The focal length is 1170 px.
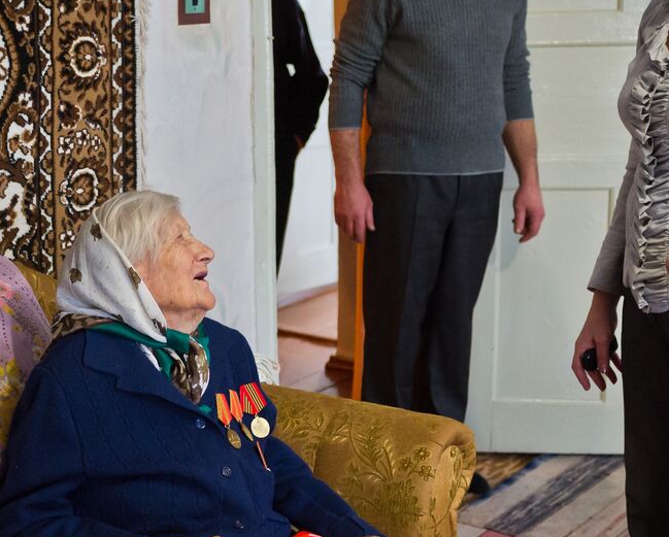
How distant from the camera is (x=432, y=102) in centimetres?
292

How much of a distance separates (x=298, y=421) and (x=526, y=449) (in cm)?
164

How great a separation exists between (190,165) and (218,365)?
0.90m

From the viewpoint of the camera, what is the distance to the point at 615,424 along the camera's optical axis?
3.37m

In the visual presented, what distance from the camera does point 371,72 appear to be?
9.85 feet

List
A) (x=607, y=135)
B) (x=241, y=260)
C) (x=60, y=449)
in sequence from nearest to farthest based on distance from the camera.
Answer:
(x=60, y=449)
(x=241, y=260)
(x=607, y=135)

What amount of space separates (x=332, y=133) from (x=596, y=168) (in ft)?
2.56

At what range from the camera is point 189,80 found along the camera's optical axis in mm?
2518

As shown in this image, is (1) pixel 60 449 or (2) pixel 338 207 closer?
(1) pixel 60 449

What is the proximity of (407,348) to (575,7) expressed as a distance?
104 cm

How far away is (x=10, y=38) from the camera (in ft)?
6.94

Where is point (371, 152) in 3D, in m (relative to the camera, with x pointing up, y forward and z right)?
(0.30, 3.03, 0.10)

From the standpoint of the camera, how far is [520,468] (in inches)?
132

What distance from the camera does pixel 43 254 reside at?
2207 millimetres

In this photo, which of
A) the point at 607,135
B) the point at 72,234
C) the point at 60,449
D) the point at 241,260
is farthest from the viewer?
the point at 607,135

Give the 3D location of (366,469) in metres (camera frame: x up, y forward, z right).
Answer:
(-0.32, 1.84, 0.05)

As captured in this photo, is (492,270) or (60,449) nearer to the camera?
(60,449)

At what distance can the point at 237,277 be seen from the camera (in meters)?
2.71

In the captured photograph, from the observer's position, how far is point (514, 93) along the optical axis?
10.2 feet

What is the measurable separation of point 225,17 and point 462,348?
1.08 metres

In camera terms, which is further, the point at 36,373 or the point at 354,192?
the point at 354,192

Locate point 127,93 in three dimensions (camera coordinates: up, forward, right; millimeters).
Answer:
(349, 2362, -413)

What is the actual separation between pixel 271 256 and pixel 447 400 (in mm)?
681
